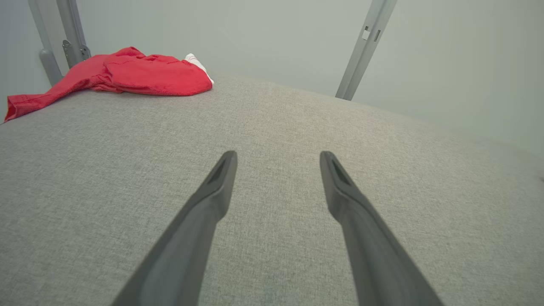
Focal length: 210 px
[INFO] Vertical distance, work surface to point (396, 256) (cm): 13
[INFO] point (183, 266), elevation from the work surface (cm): 11
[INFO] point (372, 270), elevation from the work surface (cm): 12
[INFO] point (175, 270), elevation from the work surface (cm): 11
